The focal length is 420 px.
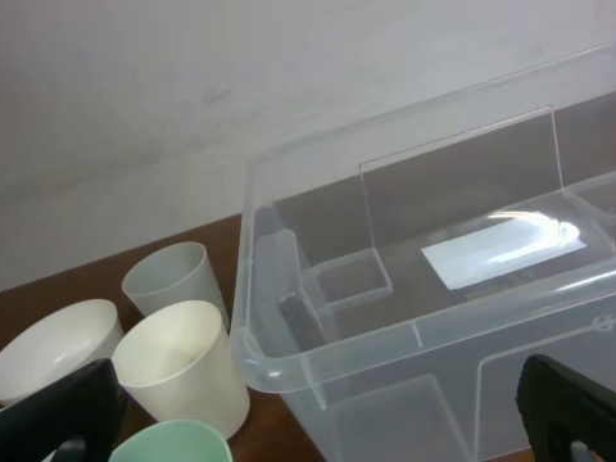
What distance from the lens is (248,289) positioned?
0.20m

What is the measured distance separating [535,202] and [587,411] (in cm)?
40.0

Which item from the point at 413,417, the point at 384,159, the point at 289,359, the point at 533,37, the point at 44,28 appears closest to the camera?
the point at 289,359

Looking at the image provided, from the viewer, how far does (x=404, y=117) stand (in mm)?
369

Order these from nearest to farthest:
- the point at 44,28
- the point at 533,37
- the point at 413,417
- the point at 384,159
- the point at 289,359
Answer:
the point at 289,359 < the point at 413,417 < the point at 384,159 < the point at 44,28 < the point at 533,37

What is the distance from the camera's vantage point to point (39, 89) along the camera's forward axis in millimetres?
540

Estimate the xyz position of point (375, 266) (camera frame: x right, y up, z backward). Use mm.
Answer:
(67, -35, -412)

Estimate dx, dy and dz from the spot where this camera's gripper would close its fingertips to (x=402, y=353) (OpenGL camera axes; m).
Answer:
(0.031, -0.010, -0.054)

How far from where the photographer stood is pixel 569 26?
565mm

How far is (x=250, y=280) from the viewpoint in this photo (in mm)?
210

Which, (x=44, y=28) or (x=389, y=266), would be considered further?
(x=44, y=28)

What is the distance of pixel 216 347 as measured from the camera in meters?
0.27

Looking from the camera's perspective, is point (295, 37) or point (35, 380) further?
point (295, 37)

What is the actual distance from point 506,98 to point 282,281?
0.27 metres

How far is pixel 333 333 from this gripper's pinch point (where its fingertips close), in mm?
252

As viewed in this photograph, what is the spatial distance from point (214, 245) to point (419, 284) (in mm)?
294

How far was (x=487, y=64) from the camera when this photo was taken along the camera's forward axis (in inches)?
22.73

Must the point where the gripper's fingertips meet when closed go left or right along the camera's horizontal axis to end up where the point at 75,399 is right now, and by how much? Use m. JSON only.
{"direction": "left", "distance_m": 0.047}

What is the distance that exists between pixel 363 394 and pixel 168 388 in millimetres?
142

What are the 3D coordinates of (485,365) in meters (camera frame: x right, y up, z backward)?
(0.075, -0.056, -0.172)

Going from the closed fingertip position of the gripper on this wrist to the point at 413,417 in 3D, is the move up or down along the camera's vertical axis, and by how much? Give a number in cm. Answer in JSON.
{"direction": "down", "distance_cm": 5.1}

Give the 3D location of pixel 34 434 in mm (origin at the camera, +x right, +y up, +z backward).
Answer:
(-44, -33, -69)

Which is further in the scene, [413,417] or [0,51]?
[0,51]

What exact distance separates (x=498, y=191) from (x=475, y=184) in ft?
0.09

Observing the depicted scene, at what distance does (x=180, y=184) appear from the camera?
60.7 centimetres

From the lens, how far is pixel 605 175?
415mm

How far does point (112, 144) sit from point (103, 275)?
0.18 m
